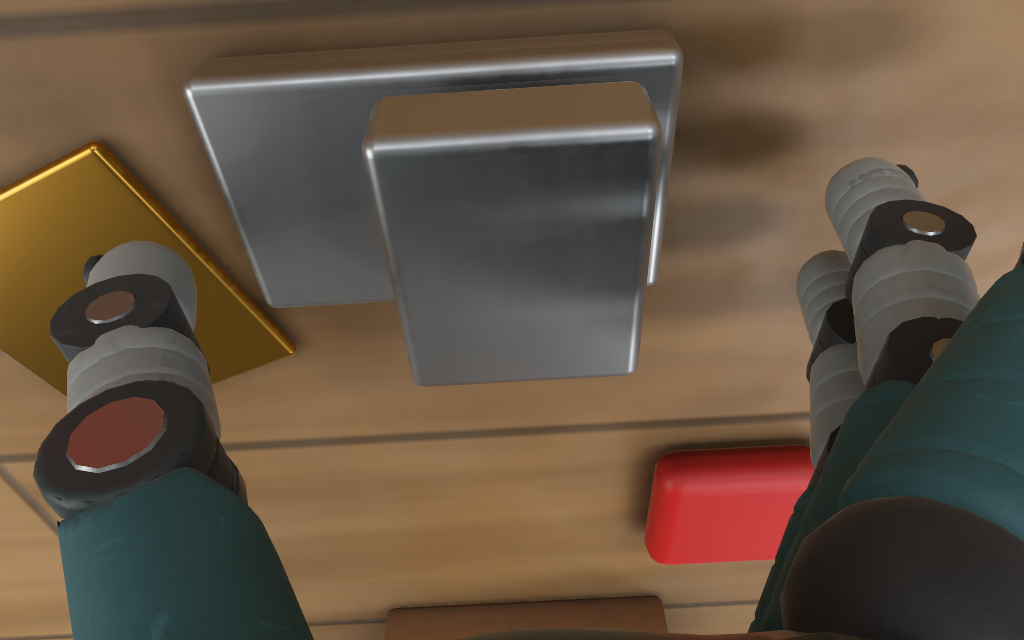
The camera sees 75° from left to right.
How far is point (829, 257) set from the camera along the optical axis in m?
0.145

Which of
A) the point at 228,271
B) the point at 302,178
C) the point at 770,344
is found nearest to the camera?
the point at 302,178

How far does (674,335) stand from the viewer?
20.0 centimetres

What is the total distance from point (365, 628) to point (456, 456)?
14.8 centimetres

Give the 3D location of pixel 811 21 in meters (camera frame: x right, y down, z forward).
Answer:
(0.063, -0.062, 0.140)

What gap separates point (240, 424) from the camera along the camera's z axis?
222 mm

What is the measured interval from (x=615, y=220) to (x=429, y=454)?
0.469 ft

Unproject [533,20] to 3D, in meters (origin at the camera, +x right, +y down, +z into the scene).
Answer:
(0.004, -0.062, 0.138)

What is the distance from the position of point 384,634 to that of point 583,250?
9.95 inches

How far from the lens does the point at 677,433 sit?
232mm

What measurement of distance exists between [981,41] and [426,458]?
0.639ft

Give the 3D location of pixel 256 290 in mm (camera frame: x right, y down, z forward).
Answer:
(-70, -8, 184)

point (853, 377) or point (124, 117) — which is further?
point (124, 117)

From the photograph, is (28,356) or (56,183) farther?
(28,356)

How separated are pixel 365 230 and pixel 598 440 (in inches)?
4.71

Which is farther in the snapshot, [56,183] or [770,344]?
[770,344]

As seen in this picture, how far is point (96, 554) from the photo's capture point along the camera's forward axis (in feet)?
0.268

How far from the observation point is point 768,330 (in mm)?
199

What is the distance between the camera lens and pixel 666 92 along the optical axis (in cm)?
13.4

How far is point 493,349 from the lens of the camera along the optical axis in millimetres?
139

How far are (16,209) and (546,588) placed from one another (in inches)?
9.78

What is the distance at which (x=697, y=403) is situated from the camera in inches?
8.71

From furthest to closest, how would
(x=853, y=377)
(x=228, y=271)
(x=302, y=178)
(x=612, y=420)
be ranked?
(x=612, y=420)
(x=228, y=271)
(x=302, y=178)
(x=853, y=377)
